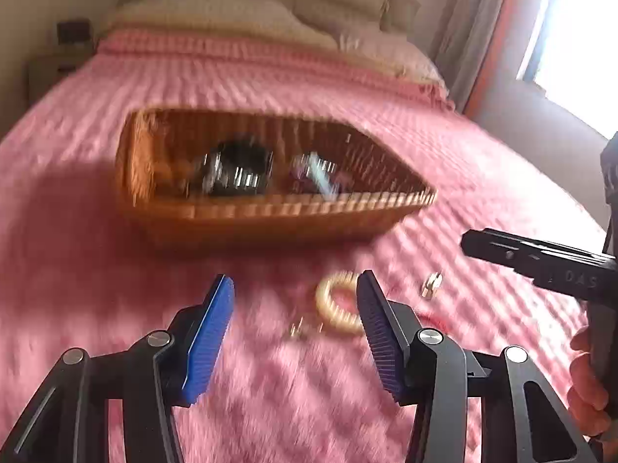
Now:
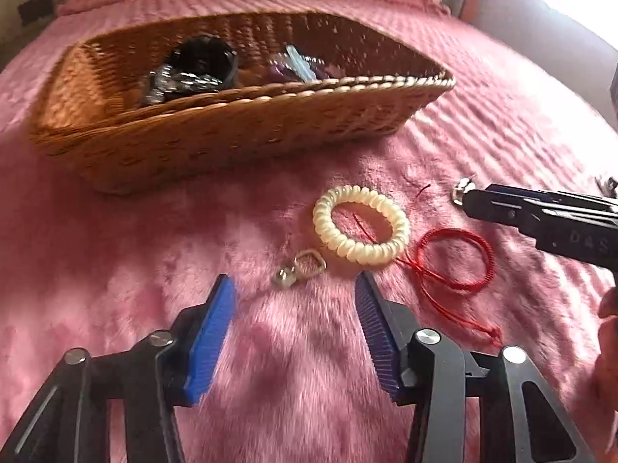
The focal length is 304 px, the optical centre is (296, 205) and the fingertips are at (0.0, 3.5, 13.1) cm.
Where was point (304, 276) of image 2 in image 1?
[306, 333]
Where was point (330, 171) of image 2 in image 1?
[331, 261]
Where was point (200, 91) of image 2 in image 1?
[245, 192]
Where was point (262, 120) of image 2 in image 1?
[287, 220]
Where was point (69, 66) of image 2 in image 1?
[135, 135]
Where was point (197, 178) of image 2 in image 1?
[232, 251]
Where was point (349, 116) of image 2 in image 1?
[351, 222]
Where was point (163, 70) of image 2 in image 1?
[214, 161]
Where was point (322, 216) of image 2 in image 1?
[322, 294]
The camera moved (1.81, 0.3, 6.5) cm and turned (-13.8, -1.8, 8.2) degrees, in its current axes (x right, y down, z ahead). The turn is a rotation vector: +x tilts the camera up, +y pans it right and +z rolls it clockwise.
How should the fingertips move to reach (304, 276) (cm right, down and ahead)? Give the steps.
In image 1: (306, 333)
Lens distortion: too large to triangulate
Depth by eye ≈ 14.3 cm
Right of the camera ≈ 0.4 cm
Down from the camera ≈ 3.5 cm
From the fingertips = (right, down, depth) - fingertips = (0.4, 3.5, 14.3) - (0.0, 3.5, 13.1) = (0.4, 0.0, 1.2) cm
Would closing now pinch that exact spot? maybe
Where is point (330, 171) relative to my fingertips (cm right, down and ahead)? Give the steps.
In image 1: (331, 261)
Lens distortion: small
Corrected for the turn = (331, 261) rotated by (13.8, 1.8, -8.2) degrees = (343, 181)
Shift in x = 343 - 330 = 13 px
Pixels from centre = 343 - 296 = 47 px
Depth = (focal length * move right - pixels from centre * move ahead) / shift = (304 * 1.81 - 47 * 6.5) / 13 = (550.24 - 305.5) / 13 = 244.74 / 13 = 18.8 cm
Right of the camera = (x - centre x) * depth / focal length = (330 - 296) * 18.8 / 304 = 2.1 cm
Down from the camera = (y - centre y) * depth / focal length = (171 - 205) * 18.8 / 304 = -2.1 cm
From the fingertips = (right, down, depth) - fingertips = (2.1, -2.1, 18.8) - (0.0, 3.5, 13.1) = (2.1, -5.6, 5.7) cm
Would closing now pinch that exact spot? no
